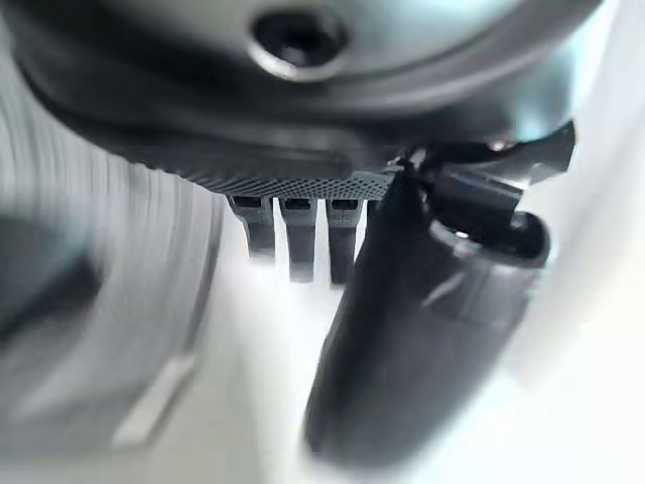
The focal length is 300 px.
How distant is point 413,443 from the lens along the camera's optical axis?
0.077 meters

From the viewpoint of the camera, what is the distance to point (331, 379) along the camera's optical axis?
0.076m

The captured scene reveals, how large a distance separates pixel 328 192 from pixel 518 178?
0.055 meters

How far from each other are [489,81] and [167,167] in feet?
0.202

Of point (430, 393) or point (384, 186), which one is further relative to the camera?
point (384, 186)

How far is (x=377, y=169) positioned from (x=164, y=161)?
0.145ft

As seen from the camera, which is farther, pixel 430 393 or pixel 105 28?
pixel 430 393

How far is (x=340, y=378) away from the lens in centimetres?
7.4

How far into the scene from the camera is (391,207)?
0.063 m

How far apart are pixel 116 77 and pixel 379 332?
0.063 metres

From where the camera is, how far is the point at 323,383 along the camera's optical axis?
0.258 feet

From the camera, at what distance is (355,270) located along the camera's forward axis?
0.237 ft

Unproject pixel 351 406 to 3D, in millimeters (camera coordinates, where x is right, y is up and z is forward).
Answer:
(3, -37, 74)

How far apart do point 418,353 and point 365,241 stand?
0.027 metres

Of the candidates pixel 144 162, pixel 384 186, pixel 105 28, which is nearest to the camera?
pixel 105 28

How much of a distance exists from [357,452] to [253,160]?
0.247 ft

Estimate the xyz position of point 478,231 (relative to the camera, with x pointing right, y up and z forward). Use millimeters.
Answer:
(29, 5, 63)

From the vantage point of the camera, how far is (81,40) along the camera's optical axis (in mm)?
41

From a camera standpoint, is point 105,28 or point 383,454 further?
point 383,454

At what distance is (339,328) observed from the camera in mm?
74

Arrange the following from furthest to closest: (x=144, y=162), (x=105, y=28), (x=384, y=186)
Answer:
(x=384, y=186) > (x=144, y=162) > (x=105, y=28)

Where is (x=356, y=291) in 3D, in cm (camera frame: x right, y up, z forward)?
(0.4, -0.9, 7.0)

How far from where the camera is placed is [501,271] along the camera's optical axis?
5.4 cm
